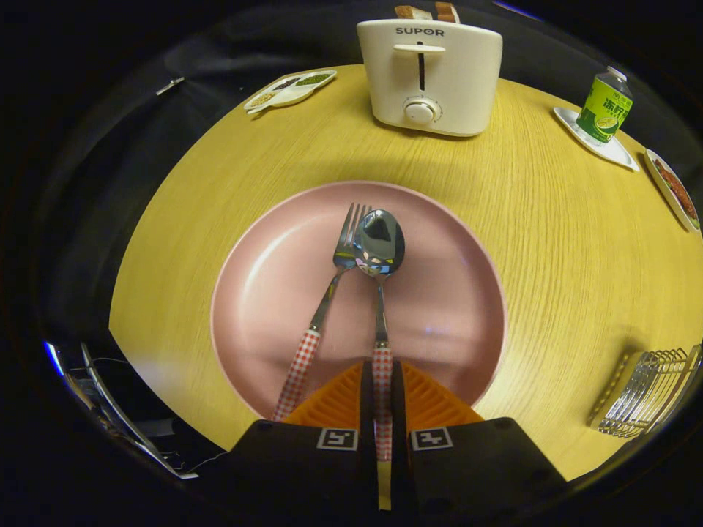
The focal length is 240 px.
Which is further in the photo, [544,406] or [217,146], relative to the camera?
[217,146]

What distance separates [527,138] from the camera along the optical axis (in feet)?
0.611

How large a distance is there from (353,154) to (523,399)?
29.3 cm

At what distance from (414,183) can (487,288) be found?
120mm

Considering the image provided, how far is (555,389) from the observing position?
105mm

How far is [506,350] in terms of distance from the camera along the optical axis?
0.427 feet

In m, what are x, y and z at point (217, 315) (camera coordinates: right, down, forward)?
(-0.106, 0.043, 0.161)

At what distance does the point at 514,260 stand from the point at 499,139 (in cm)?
16.7

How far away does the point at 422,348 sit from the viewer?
0.140 m

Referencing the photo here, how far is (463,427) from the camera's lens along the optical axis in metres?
0.058

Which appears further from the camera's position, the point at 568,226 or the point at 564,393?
the point at 568,226

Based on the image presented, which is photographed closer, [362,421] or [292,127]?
[362,421]

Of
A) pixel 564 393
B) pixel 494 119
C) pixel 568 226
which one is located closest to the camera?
pixel 564 393

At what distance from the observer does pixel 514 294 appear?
142 millimetres

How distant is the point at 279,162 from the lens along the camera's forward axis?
0.808 feet

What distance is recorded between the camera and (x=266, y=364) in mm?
158

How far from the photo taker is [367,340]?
0.151 metres

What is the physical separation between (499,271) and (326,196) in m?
0.146

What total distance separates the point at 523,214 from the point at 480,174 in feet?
0.189

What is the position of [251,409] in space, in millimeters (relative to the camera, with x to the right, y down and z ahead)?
(-75, 114, 127)

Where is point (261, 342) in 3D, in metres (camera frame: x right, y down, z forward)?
(-0.070, 0.068, 0.165)

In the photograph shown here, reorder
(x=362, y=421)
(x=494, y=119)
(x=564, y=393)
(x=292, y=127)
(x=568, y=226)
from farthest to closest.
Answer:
(x=292, y=127) → (x=494, y=119) → (x=568, y=226) → (x=564, y=393) → (x=362, y=421)
